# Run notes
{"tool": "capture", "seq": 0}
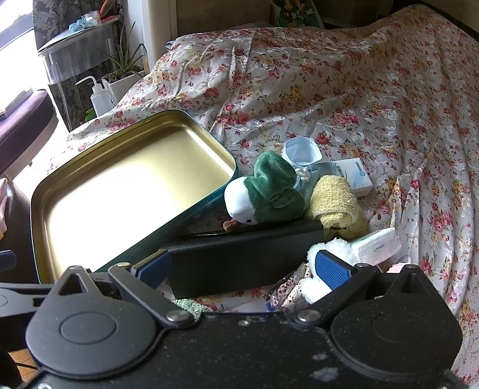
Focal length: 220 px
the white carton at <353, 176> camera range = 25.9 cm
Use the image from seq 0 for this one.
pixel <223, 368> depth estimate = 3.8 cm
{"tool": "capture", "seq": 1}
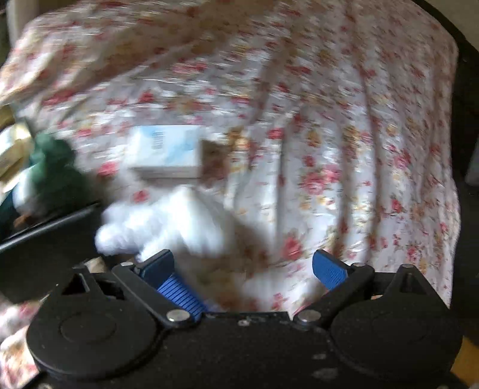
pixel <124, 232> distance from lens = 15.0 cm
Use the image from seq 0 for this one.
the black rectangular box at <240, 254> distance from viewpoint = 20.2 cm
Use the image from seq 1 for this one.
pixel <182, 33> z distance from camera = 29.5 cm
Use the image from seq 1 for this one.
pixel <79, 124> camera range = 21.6 cm
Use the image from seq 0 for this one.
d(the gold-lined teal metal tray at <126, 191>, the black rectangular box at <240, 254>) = 18.2 cm
